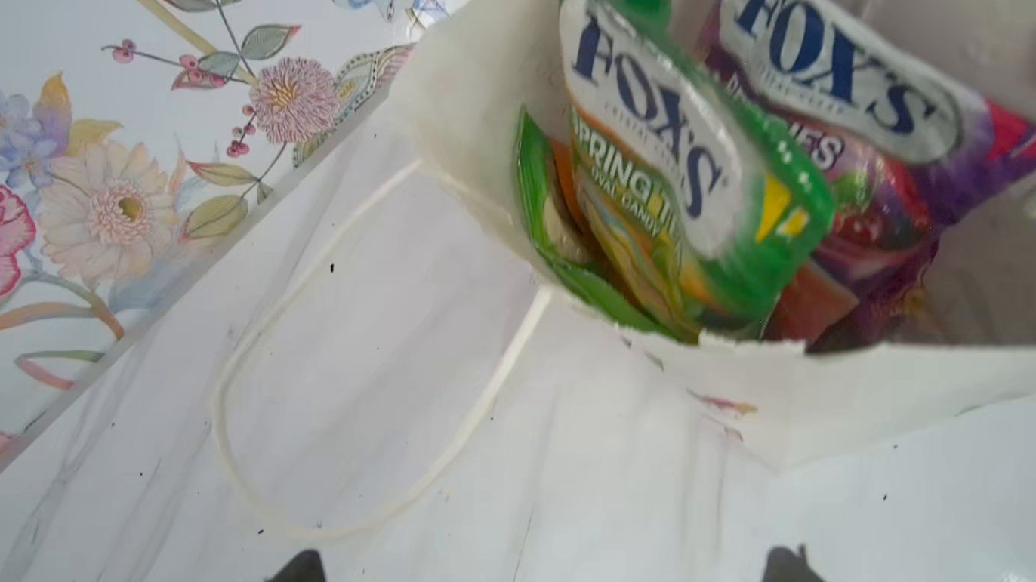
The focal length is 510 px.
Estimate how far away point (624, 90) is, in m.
0.158
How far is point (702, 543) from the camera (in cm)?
33.6
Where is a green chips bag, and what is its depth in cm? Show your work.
Location: (706, 203)
Opposite edges: (560, 6), (775, 303)
Apparent size = sqrt((775 - 560)**2 + (303 - 6)**2) = 367 px
Actual size ~ 11.0 cm
Depth = focal length * actual size / apparent size = 510 * 11.0 / 367 = 15.3 cm
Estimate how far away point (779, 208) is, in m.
0.130
